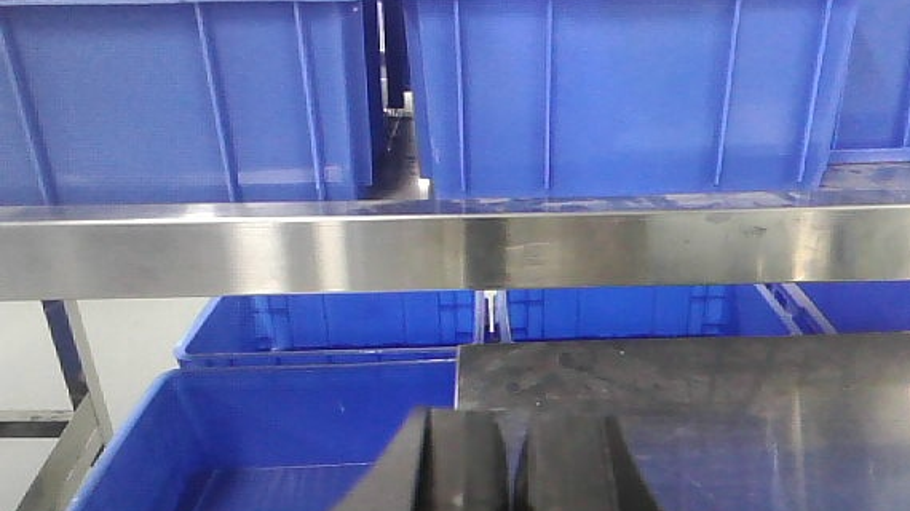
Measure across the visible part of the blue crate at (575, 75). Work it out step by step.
Physical span ≈ 32.4 cm
Endpoints: (412, 75), (843, 75)
Apparent span = 843 - 412 = 431 px
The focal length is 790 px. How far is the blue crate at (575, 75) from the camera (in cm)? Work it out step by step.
Distance from the camera = focal length * physical span / apparent span = 790 * 32.4 / 431 = 59.4 cm
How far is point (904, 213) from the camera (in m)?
0.567
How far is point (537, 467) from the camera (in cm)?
9.8
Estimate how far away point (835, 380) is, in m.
0.547
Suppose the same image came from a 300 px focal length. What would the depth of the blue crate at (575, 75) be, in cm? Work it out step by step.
Distance from the camera = focal length * physical span / apparent span = 300 * 32.4 / 431 = 22.6 cm
